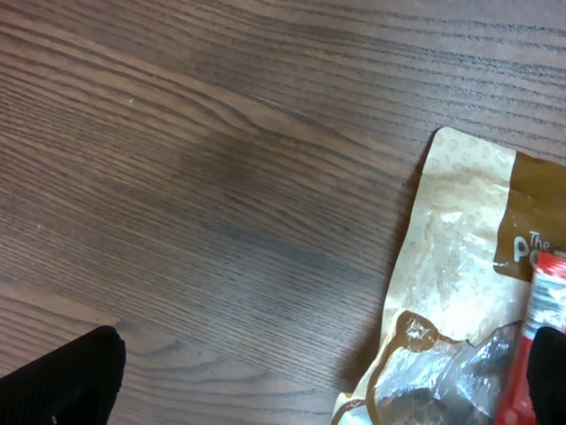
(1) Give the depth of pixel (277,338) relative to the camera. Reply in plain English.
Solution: Estimated at 24.4 cm.
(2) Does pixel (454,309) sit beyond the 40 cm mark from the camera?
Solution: no
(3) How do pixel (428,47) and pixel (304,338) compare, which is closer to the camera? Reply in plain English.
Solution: Pixel (428,47).
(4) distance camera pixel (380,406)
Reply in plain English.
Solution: Maybe 21.4 cm.
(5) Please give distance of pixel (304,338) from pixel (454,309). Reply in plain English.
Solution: Best guess: 9.3 cm.
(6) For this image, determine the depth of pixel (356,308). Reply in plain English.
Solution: Around 22.9 cm.
